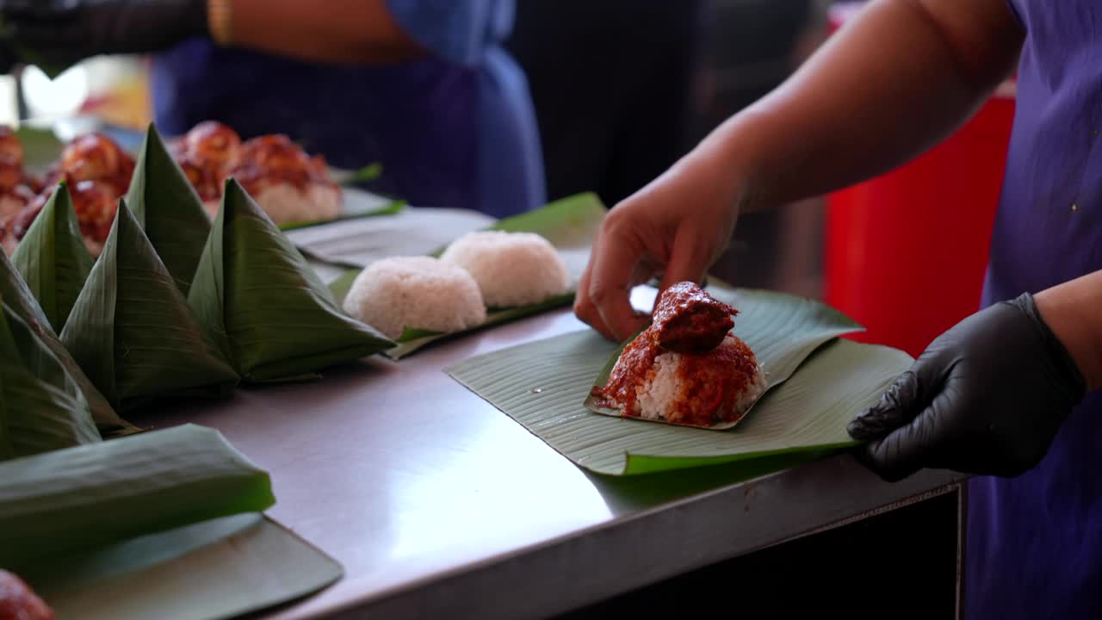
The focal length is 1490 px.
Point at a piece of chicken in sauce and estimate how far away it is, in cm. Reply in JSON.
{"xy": [690, 319], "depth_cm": 94.0}
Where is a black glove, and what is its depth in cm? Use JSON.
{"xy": [975, 399], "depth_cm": 84.6}
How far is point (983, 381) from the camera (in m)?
0.850
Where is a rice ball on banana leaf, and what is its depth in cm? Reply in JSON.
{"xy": [416, 297], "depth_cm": 112.4}
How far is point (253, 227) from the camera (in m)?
1.046
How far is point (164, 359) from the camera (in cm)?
96.6
